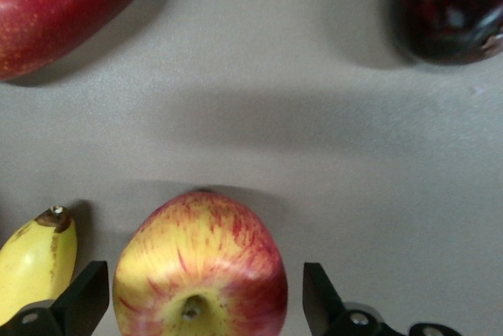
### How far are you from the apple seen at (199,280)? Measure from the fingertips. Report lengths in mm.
49 millimeters

